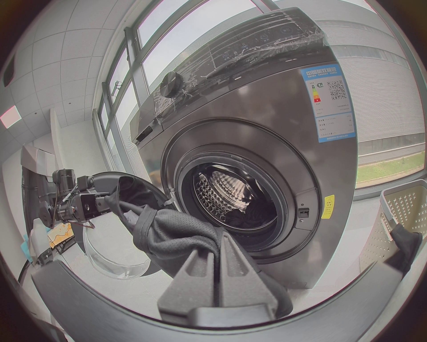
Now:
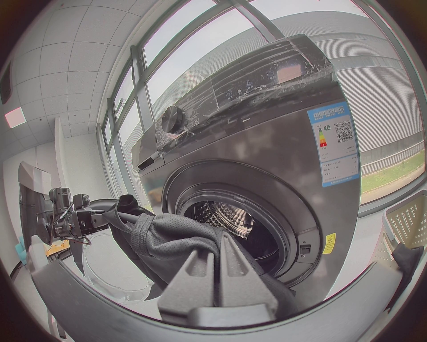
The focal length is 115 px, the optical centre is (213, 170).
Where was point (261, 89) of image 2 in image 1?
[255, 49]
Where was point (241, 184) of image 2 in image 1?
[238, 142]
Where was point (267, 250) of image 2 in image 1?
[264, 223]
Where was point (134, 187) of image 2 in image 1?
[134, 170]
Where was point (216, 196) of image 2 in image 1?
[214, 157]
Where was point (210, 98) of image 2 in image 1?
[207, 61]
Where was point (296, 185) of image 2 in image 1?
[292, 140]
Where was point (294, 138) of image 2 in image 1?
[289, 93]
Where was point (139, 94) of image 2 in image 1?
[135, 75]
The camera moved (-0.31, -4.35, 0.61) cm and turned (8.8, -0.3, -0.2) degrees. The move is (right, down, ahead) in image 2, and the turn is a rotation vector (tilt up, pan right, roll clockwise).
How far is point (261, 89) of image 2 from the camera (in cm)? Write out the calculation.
In image 1: (255, 49)
Lens distortion: too large to triangulate
Estimated depth ≈ 12.8 cm
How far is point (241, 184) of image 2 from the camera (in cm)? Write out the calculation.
In image 1: (238, 142)
Lens distortion: small
Corrected for the turn = (238, 142) rotated by (-8.8, 0.3, 0.2) degrees = (238, 160)
Shift in y = 160 - 184 = -24 px
Pixels from centre = 160 - 170 = -10 px
Depth = (focal length * move down - pixels from centre * move ahead) / shift = (115 * (-4.35) - (-10) * 0.61) / (-24) = (-500.25 - (-6.1)) / (-24) = -494.15 / (-24) = 20.6 cm
